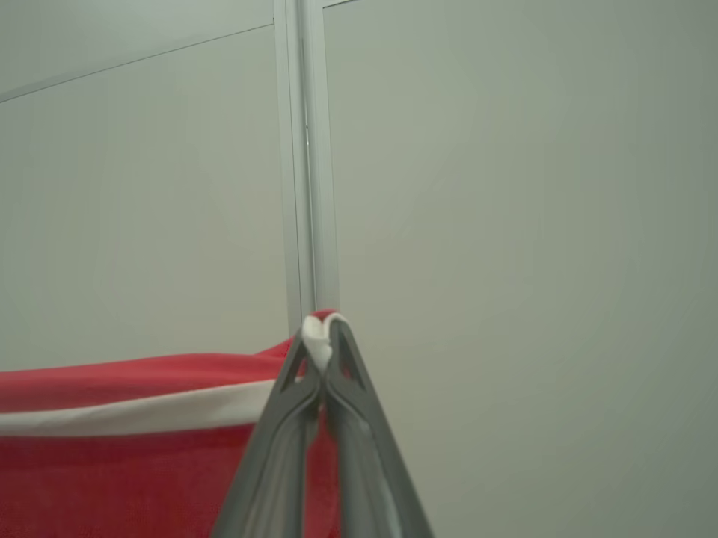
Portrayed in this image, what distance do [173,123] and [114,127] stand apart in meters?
0.108

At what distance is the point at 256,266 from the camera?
1.598 feet

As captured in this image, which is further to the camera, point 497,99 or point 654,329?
point 497,99

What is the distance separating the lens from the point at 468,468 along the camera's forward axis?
0.411 metres

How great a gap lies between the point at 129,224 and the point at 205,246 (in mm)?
134

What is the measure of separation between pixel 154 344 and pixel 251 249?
194mm

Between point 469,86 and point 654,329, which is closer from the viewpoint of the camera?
point 654,329

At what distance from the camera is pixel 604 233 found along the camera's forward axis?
437 millimetres

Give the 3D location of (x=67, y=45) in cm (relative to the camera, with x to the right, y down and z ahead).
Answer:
(-49.3, -38.2, 58.9)

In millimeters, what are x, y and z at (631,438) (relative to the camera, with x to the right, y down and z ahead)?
(283, 178, 395)

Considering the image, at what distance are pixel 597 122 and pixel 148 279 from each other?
0.602 meters

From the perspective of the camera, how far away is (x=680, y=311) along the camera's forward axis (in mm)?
411

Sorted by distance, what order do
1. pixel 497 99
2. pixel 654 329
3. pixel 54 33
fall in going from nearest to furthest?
pixel 654 329 → pixel 497 99 → pixel 54 33

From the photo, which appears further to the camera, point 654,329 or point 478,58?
point 478,58

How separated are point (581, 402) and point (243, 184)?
0.487m

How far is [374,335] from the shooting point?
1.487 ft

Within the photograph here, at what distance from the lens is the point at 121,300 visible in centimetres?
50.1

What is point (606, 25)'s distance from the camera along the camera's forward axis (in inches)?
18.57

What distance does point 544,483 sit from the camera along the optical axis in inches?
15.67

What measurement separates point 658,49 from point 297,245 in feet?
1.553

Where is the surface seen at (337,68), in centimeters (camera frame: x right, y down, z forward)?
(-3.1, -27.0, 51.7)

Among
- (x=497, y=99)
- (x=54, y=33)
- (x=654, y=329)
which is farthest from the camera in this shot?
(x=54, y=33)

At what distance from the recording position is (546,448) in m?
0.404
